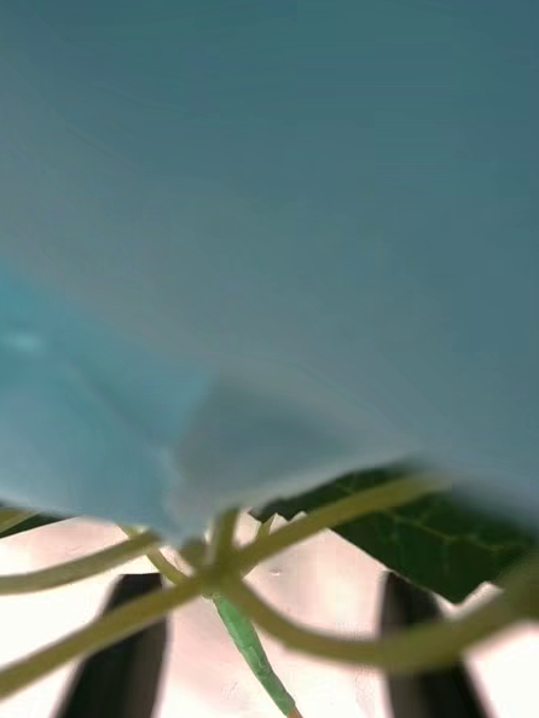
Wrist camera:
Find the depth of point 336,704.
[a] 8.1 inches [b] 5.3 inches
b

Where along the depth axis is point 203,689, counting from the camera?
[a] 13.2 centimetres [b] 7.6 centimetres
a

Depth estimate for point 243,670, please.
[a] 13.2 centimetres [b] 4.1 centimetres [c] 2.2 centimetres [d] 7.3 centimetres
a

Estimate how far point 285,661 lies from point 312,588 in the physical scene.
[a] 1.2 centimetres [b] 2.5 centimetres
b

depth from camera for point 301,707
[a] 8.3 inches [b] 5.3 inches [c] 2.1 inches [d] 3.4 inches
b

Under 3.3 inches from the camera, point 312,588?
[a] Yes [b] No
b

